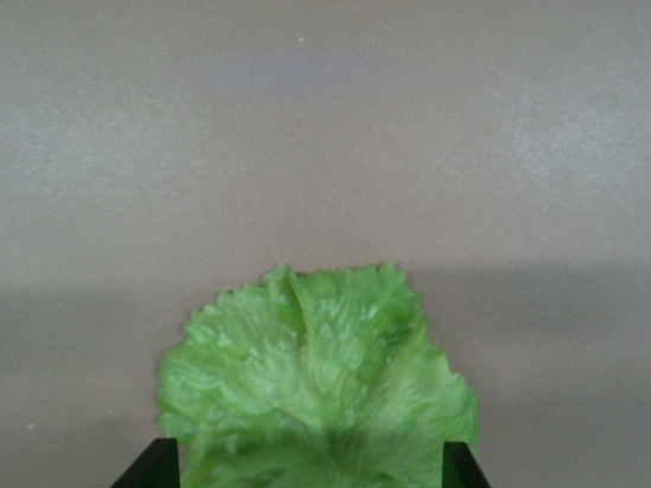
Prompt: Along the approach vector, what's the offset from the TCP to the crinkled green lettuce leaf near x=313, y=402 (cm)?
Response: 1.2 centimetres.

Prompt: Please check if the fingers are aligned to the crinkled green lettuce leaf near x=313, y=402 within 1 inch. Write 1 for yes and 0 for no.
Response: 1

